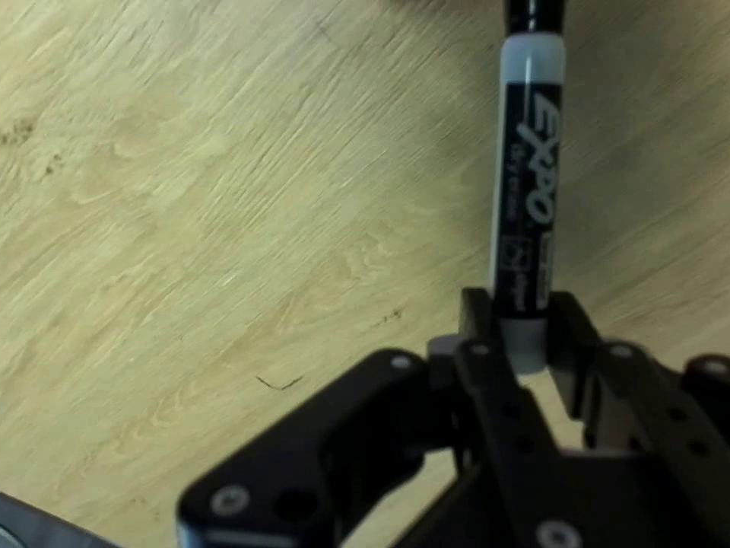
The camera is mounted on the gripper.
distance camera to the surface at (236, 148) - 373 millimetres
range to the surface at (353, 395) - 112 millimetres
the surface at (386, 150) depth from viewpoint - 375 millimetres
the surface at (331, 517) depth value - 94 millimetres
